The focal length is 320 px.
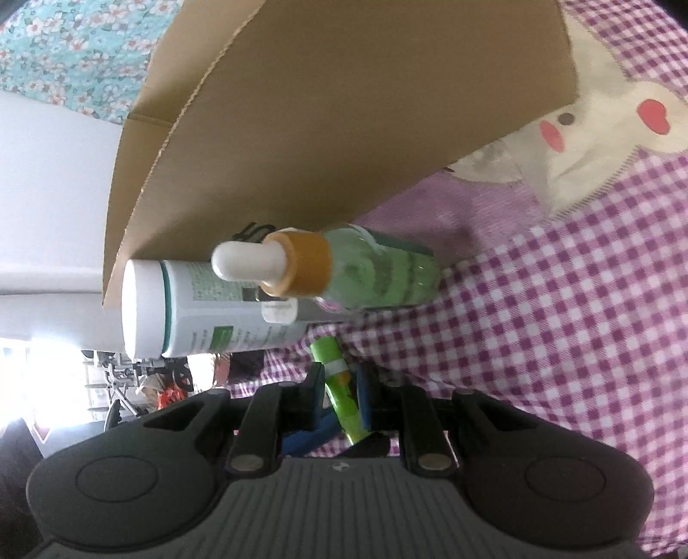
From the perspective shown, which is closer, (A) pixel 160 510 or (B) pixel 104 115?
(A) pixel 160 510

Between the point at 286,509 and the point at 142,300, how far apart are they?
12.5cm

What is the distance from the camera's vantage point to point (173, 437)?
59 mm

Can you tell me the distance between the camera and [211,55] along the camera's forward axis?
0.211m

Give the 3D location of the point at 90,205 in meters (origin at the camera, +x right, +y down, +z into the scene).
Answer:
(-0.676, -0.245, 0.649)

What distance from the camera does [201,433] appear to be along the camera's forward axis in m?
0.064

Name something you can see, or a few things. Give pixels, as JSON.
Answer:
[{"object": "tube", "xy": [329, 351]}]

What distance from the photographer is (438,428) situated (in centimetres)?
7.0

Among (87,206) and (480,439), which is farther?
(87,206)

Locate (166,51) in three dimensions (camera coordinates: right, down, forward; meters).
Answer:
(-0.154, -0.216, 0.190)

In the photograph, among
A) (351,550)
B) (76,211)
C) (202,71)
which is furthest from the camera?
(76,211)

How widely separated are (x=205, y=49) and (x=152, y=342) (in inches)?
9.86

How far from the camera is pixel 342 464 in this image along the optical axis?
2.25 inches

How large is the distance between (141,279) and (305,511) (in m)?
0.135

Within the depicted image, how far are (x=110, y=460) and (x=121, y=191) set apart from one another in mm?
262

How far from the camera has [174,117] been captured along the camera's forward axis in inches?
10.40

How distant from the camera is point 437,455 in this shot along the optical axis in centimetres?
5.9

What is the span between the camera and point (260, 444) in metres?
0.063
